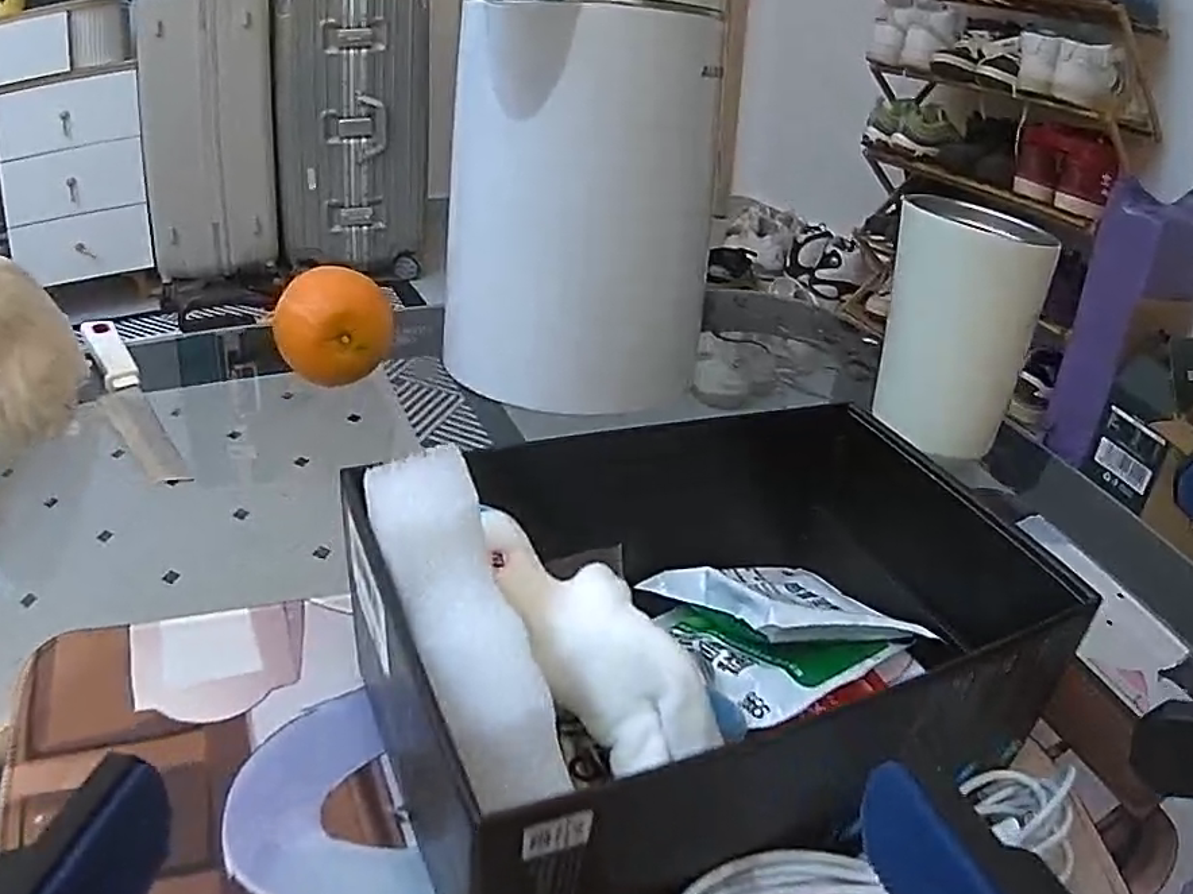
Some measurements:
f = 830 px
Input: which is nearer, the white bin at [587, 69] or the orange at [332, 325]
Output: the white bin
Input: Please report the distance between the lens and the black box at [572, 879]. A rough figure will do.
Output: about 0.15 m
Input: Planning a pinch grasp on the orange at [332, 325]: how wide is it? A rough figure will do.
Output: about 0.06 m
